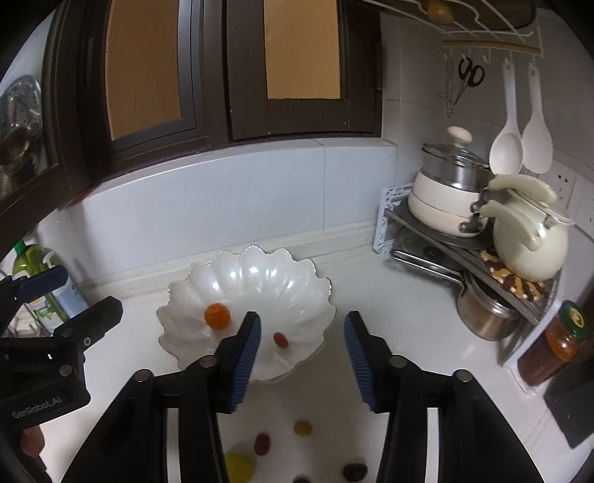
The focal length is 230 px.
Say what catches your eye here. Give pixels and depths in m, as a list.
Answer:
- small olive-yellow fruit [303, 427]: 0.218 m

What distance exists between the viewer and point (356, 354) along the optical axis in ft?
0.288

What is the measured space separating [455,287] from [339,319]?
284 mm

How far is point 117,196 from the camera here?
1.131 feet

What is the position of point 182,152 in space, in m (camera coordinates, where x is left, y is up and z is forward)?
(0.246, 0.193, 0.433)

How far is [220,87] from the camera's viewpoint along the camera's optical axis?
367 millimetres

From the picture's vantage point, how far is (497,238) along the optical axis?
28.2cm

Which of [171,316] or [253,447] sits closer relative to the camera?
[253,447]

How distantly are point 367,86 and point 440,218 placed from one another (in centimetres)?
34.8

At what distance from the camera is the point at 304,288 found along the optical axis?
1.318 feet

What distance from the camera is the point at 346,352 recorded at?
1.074 feet

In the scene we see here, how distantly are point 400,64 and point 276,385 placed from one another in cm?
65.5

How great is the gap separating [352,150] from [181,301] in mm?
443

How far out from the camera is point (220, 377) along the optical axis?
0.227ft

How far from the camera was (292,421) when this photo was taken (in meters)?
0.237

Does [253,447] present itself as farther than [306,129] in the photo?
No

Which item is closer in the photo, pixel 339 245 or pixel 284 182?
pixel 284 182

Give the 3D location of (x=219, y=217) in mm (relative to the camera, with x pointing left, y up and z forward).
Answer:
(153, 49, 442)
